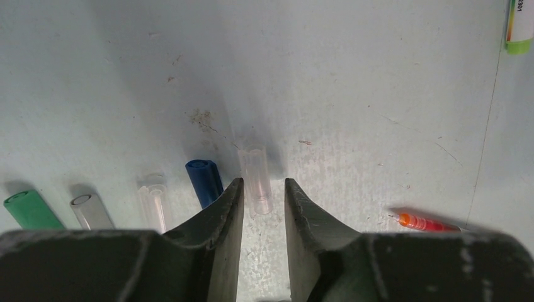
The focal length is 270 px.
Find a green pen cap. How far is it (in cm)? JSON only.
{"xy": [31, 211], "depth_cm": 13.2}
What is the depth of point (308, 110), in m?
0.143
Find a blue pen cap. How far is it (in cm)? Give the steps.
Location: (204, 181)
Opposite edges: (192, 186), (220, 175)
Size in the image = √((220 - 192)² + (186 - 175)²) = 30 px
Actual size ≈ 1.5 cm
Distance from the camera = focal length · actual size / size in the image = 270 · 1.5 / 30 = 13.5 cm
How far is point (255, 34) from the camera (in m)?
0.122
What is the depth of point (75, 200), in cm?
13.7
